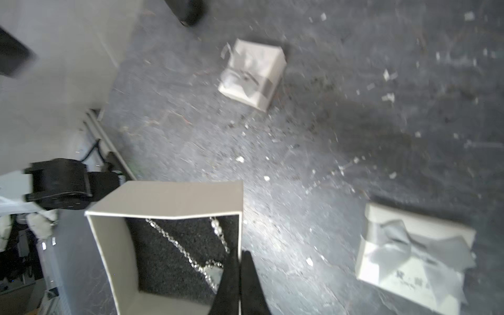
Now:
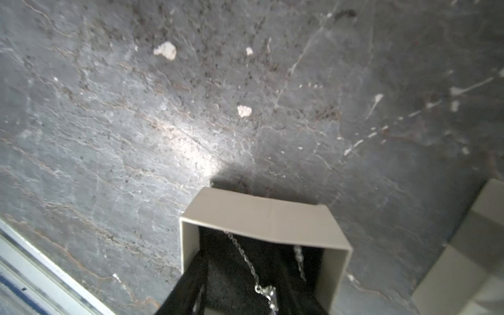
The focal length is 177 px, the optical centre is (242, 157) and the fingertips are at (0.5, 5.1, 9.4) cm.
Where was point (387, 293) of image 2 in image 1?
[342, 267]
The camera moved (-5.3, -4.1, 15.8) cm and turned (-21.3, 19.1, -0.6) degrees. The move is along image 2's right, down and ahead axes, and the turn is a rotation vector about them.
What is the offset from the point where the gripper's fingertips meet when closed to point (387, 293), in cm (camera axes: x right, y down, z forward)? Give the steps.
In image 1: (342, 267)
Lens distortion: small
Corrected for the turn = (342, 267) rotated by (21.3, -19.1, 0.6) degrees = (266, 184)
Disparity in x = 266 − 387 = -121 px
Pixels from centre = 266 − 242 = 24 px
Depth = (focal length × move right − pixels from centre × move ahead) / disparity = (177 × (-5.3) − 24 × 15.8) / (-121) = (-938.1 − 379.2) / (-121) = -1317.3 / (-121) = 10.9 cm
Right of the camera ≈ 9.0 cm
Down from the camera ≈ 7.8 cm
From the fingertips = (right, down, depth) − fingertips = (9.0, 7.8, 10.9) − (0.5, 5.1, 9.4) = (8.5, 2.7, 1.5) cm
Is that point where the fingertips would close? no
